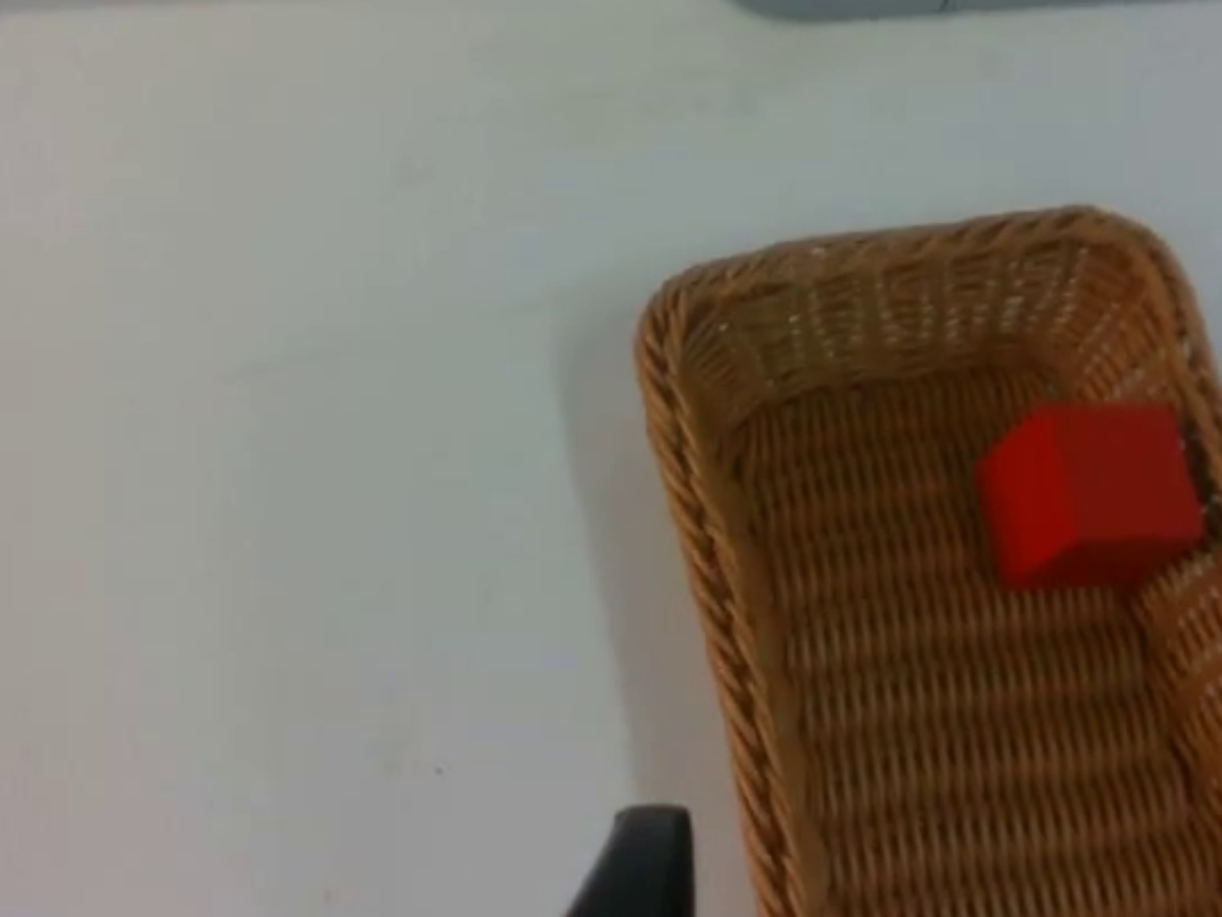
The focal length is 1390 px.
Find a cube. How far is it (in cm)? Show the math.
Position in the image: (1088, 499)
Edge pixels: (982, 498), (1196, 493)
Size in pixels = √((1196 - 982)² + (498 - 493)²) = 214 px
Real size ≈ 7.2 cm
Distance = focal length × real size / size in pixels = 1390 × 7.2 / 214 = 46.8 cm
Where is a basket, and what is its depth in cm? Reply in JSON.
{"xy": [1079, 806], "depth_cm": 46.6}
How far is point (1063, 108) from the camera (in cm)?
61.0
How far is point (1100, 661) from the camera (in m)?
0.491
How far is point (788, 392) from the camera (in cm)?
51.5
